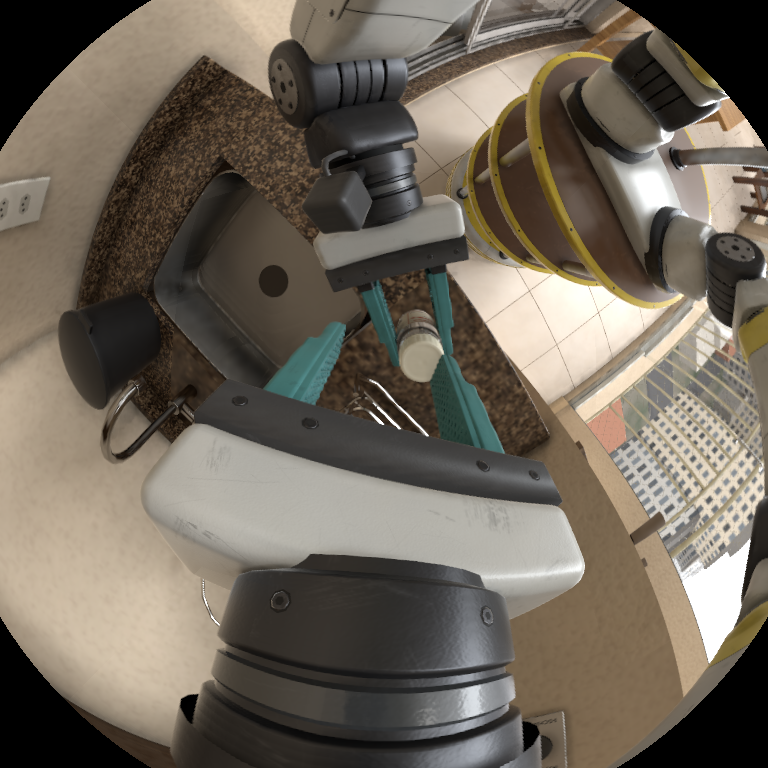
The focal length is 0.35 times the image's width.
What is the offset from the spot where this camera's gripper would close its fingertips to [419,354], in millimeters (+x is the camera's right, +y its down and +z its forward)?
(25, -4, 34)

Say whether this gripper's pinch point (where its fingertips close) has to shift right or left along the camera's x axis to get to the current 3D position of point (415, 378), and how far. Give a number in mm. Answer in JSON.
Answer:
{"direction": "right", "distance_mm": 23}

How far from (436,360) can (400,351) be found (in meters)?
0.032

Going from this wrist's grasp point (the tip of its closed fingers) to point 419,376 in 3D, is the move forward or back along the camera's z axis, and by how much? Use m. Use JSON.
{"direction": "forward", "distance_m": 0.044}

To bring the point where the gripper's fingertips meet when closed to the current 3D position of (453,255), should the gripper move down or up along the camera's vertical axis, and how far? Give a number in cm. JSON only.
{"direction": "up", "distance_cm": 7.7}

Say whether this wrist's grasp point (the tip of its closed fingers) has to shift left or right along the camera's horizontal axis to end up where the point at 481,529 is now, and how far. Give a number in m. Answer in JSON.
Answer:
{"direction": "right", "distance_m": 0.018}

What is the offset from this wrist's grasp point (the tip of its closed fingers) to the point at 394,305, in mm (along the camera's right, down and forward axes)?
(10, -86, 172)

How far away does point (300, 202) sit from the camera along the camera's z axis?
0.290 meters

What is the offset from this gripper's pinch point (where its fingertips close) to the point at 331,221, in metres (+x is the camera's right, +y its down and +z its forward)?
(-0.029, -0.056, -0.074)

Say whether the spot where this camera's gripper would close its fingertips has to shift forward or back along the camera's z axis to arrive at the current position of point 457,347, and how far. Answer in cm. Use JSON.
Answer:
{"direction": "forward", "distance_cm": 19.6}

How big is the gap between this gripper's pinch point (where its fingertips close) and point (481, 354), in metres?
0.245

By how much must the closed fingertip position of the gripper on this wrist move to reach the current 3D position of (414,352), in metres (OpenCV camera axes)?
(0.021, -0.005, 0.034)

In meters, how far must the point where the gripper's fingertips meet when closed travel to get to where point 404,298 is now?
0.193

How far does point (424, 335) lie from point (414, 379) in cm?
3.8

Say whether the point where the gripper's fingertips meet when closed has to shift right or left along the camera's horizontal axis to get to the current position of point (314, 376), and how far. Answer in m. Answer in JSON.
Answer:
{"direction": "left", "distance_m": 0.033}

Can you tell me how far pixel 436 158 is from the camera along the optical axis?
0.918 m

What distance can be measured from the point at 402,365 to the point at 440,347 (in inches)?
1.37

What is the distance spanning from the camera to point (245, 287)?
0.508m

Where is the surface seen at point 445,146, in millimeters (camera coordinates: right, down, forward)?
(282, -1089, 882)

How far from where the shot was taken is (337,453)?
0.062 meters
